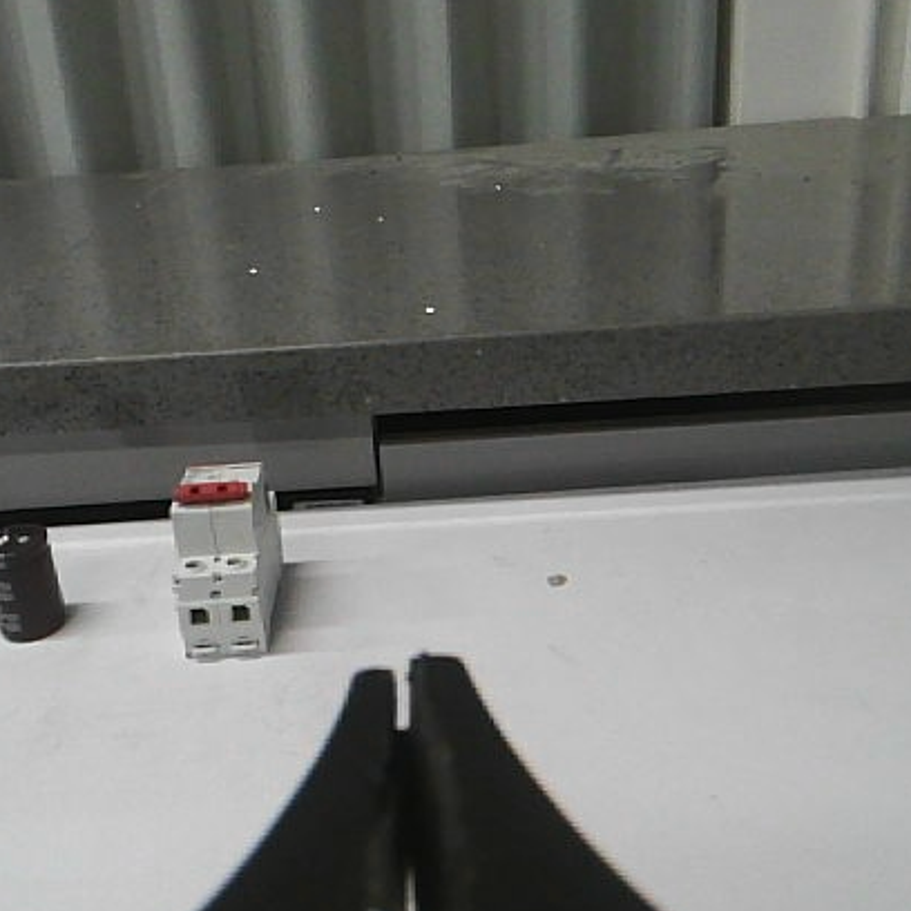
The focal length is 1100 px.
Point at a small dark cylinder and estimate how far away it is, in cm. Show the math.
Location: (25, 590)
Edge pixels: (8, 527), (36, 639)
Size in the image = √((36 − 8)² + (639 − 527)²) = 115 px
True size ≈ 5.2 cm
Depth = focal length × true size ÷ size in the image = 1100 × 5.2 ÷ 115 = 49.7 cm
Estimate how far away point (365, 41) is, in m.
0.998
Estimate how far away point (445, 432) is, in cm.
59.6
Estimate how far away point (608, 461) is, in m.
0.593
